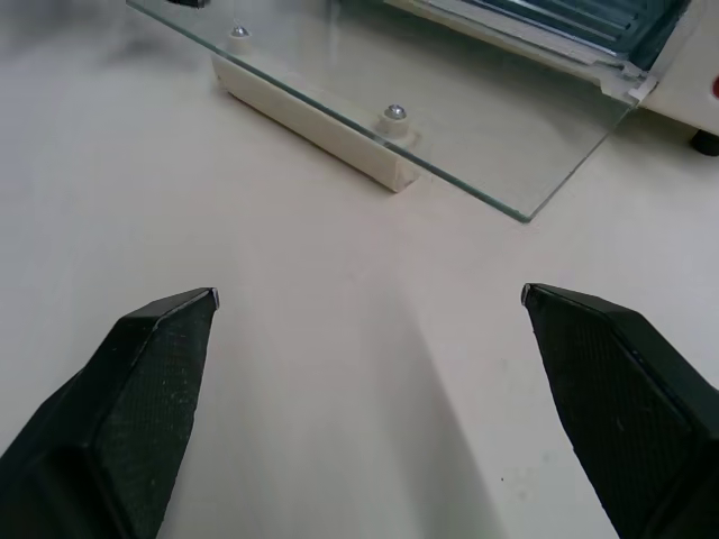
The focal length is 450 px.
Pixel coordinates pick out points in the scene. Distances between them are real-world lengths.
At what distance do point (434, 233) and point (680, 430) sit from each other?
0.432 feet

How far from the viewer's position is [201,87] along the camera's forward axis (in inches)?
10.07

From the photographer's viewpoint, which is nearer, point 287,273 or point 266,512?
point 266,512

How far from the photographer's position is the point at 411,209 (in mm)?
194

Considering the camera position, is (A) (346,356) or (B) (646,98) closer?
(A) (346,356)

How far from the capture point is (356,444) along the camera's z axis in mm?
128

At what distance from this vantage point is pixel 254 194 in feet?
0.650

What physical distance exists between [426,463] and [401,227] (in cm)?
9.5

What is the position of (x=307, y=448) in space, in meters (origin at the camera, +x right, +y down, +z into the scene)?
(-0.013, 0.051, 0.126)

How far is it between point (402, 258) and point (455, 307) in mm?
29

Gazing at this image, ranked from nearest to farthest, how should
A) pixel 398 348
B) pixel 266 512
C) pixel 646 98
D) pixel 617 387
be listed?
pixel 617 387
pixel 266 512
pixel 398 348
pixel 646 98

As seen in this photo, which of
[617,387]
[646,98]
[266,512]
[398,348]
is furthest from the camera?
[646,98]

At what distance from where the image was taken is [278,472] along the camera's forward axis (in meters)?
0.121

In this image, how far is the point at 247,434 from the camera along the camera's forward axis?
12.8cm

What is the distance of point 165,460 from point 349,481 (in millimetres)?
63

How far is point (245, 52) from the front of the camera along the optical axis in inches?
9.21

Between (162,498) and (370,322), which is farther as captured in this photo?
(370,322)

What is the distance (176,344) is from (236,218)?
11.5 centimetres

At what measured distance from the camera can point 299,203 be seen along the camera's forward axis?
0.195 metres

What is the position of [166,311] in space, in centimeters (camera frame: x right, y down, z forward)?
(-3.3, 0.8, 7.8)

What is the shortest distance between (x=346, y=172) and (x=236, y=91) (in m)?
0.078

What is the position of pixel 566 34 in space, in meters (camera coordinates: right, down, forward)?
(0.120, -0.131, 0.248)

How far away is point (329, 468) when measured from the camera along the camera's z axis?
123mm
